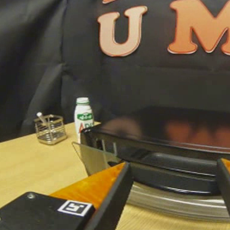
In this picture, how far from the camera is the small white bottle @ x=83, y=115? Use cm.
64.8 cm
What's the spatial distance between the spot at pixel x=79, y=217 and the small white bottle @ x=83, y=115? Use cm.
57.6 cm
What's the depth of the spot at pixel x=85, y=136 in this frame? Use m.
0.299 m
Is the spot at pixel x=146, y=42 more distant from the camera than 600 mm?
Yes
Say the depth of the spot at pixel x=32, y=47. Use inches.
41.9 in
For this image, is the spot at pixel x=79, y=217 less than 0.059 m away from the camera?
No
